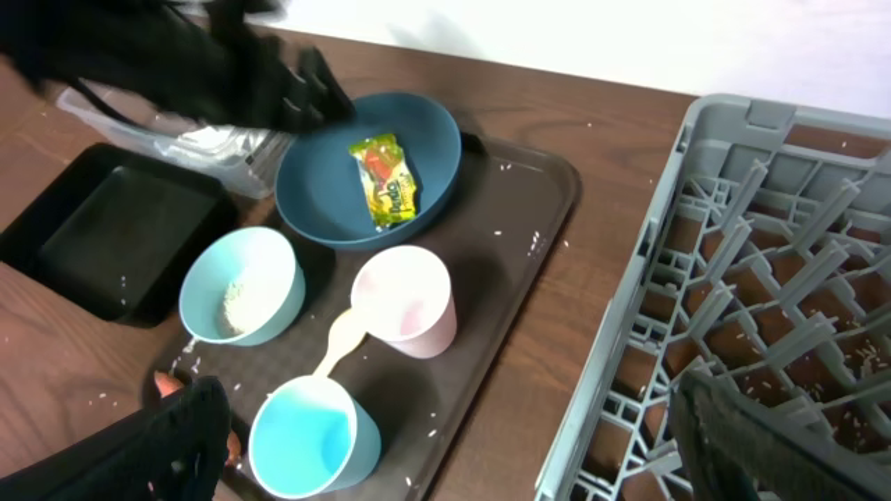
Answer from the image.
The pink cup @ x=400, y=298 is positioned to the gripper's left.
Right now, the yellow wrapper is 38.6 centimeters from the gripper tips.
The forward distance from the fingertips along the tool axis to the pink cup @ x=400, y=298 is 25.2 centimeters.
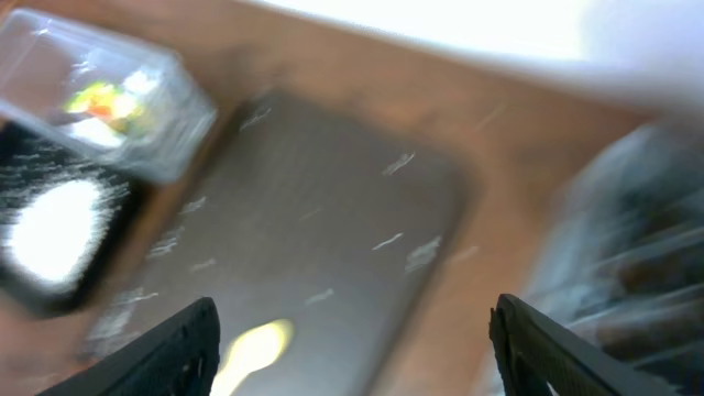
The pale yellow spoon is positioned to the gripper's left.
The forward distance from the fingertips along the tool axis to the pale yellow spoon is 18.0 centimeters.
